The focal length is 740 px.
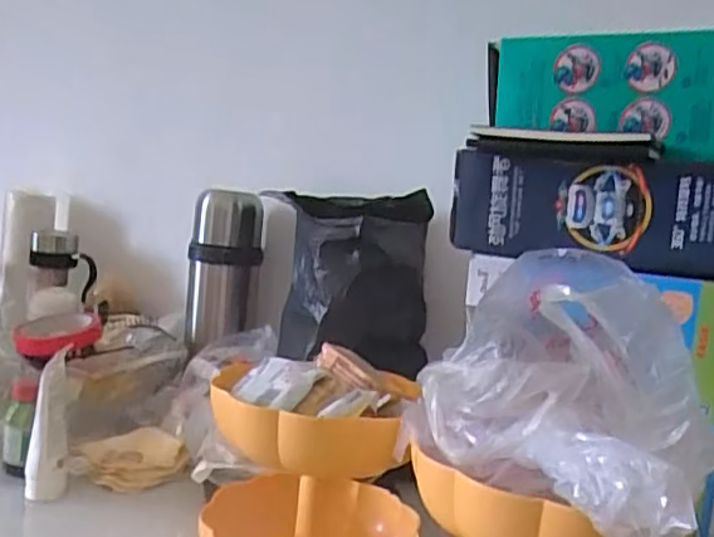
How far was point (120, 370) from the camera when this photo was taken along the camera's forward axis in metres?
0.85

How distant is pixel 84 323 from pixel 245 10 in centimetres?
43.7

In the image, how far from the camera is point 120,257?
3.949 ft

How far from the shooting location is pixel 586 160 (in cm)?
61.7

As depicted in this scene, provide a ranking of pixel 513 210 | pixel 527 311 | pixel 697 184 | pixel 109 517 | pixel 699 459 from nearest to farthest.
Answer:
pixel 699 459 → pixel 527 311 → pixel 697 184 → pixel 513 210 → pixel 109 517

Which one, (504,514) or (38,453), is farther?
(38,453)

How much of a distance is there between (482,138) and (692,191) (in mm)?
176

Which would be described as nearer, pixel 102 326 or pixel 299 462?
pixel 299 462

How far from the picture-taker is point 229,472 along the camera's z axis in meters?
0.71

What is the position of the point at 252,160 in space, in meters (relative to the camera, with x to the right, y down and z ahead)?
(-0.143, -0.147, 1.014)

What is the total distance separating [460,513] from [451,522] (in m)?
0.01

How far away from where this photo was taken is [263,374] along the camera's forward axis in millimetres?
594

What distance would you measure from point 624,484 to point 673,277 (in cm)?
29.4

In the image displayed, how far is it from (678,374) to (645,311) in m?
0.04

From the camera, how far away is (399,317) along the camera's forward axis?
799 mm

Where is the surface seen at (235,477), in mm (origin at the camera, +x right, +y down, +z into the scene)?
(-117, 201, 707)

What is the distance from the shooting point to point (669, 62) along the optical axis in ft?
2.12

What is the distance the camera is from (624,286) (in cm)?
43.8

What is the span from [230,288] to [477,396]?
653 millimetres

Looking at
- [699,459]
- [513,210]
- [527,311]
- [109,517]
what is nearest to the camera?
[699,459]

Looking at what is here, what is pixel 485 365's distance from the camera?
431mm

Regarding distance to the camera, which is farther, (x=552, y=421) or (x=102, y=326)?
(x=102, y=326)

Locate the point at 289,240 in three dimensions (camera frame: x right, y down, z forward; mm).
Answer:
(-89, -36, 981)
